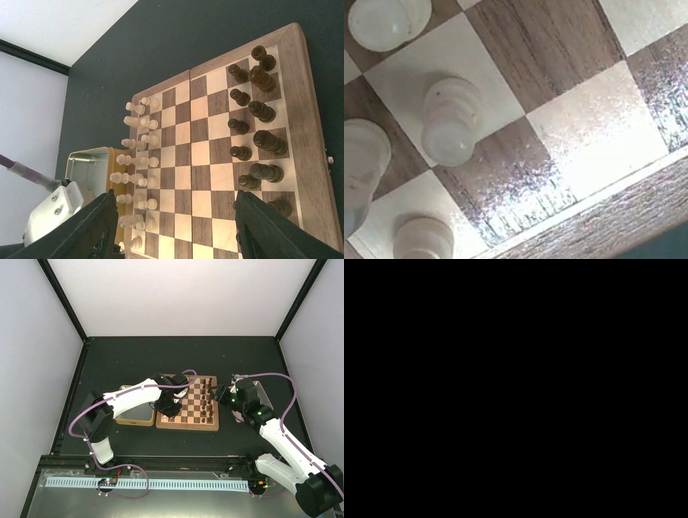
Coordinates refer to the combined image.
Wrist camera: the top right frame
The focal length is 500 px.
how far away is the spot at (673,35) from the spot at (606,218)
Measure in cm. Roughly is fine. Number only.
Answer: 5
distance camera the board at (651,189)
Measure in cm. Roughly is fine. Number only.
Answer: 14
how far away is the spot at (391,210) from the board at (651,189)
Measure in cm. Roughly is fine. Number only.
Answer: 7
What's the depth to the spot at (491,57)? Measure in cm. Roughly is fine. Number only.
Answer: 13
